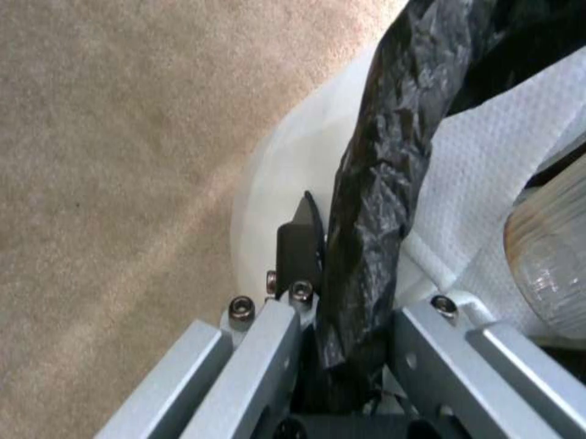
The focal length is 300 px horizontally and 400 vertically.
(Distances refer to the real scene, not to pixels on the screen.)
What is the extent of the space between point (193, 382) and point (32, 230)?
36.9cm

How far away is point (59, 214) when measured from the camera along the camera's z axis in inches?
13.37

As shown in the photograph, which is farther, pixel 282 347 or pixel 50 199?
pixel 50 199

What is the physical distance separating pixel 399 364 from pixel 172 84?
0.432 metres

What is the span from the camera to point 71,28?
37.3 centimetres

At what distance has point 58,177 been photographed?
1.129 ft

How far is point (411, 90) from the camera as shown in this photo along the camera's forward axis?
0.078 metres

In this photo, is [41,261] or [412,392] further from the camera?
[41,261]

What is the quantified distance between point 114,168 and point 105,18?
0.516 ft

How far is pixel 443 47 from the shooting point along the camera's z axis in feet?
0.268

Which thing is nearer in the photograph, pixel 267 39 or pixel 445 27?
pixel 445 27

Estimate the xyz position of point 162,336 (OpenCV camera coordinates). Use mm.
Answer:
(-162, 109, 370)

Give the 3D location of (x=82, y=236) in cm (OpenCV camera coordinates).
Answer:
(-24.6, 1.5, 34.7)

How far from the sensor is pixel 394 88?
7.9cm

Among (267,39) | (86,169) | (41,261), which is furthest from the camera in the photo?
(267,39)

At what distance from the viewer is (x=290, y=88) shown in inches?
20.68

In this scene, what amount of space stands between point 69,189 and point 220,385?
0.379m

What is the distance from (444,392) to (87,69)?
1.508 feet

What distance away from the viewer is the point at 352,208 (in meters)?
0.078

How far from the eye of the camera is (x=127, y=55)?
15.75 inches

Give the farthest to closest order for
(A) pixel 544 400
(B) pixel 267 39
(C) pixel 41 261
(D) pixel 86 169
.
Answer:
(B) pixel 267 39 > (D) pixel 86 169 > (C) pixel 41 261 > (A) pixel 544 400

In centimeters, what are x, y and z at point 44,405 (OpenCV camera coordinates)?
(-26.0, 14.7, 31.1)
